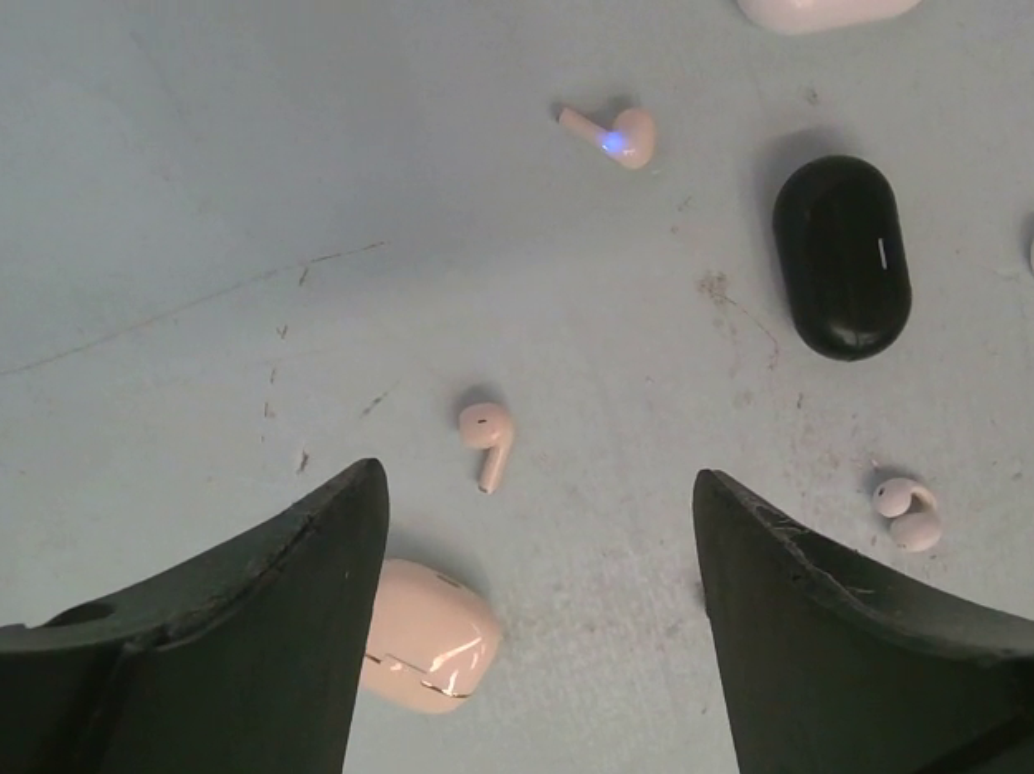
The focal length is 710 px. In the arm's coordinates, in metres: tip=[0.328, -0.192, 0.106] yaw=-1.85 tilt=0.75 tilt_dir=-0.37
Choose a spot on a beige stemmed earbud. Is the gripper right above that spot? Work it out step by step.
Beige stemmed earbud: at (488, 425)
Spot straight below the gripper: (511, 416)
Error right in the picture ≈ -0.007 m
Error up in the picture ≈ -0.003 m
Picture right, in the arm's axes = (cos(yaw), sin(yaw)) = (cos(-1.85), sin(-1.85)) = (-0.276, -0.961)
Picture up, in the arm's axes = (-sin(yaw), cos(yaw)) = (0.961, -0.276)
Move = error right × picture right + error up × picture up = -0.007 × (-0.276, -0.961) + (-0.003) × (0.961, -0.276) = (-0.001, 0.008) m
Goal = tip + move = (0.328, -0.192) + (-0.001, 0.008) = (0.327, -0.184) m
Distance to move = √((-0.001)² + 0.008²) = 0.008 m
Lined up (within 0.02 m)? 0.008 < 0.02, so yes
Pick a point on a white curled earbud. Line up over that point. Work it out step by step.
White curled earbud: at (917, 528)
Spot straight below the gripper: (511, 416)
Error right in the picture ≈ 0.146 m
Error up in the picture ≈ -0.042 m
Picture right, in the arm's axes = (cos(yaw), sin(yaw)) = (cos(-1.85), sin(-1.85)) = (-0.276, -0.961)
Picture up, in the arm's axes = (-sin(yaw), cos(yaw)) = (0.961, -0.276)
Move = error right × picture right + error up × picture up = 0.146 × (-0.276, -0.961) + (-0.042) × (0.961, -0.276) = (-0.081, -0.129) m
Goal = tip + move = (0.328, -0.192) + (-0.081, -0.129) = (0.247, -0.321) m
Distance to move = √((-0.081)² + (-0.129)²) = 0.152 m
Lined up already (within 0.02 m)? 0.152 ≥ 0.02, so no
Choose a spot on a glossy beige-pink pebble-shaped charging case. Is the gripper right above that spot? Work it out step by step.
Glossy beige-pink pebble-shaped charging case: at (434, 629)
Spot straight below the gripper: (511, 416)
Error right in the picture ≈ -0.025 m
Error up in the picture ≈ -0.068 m
Picture right, in the arm's axes = (cos(yaw), sin(yaw)) = (cos(-1.85), sin(-1.85)) = (-0.276, -0.961)
Picture up, in the arm's axes = (-sin(yaw), cos(yaw)) = (0.961, -0.276)
Move = error right × picture right + error up × picture up = -0.025 × (-0.276, -0.961) + (-0.068) × (0.961, -0.276) = (-0.058, 0.043) m
Goal = tip + move = (0.328, -0.192) + (-0.058, 0.043) = (0.270, -0.149) m
Distance to move = √((-0.058)² + 0.043²) = 0.072 m
Lined up (within 0.02 m)? 0.072 ≥ 0.02, so no
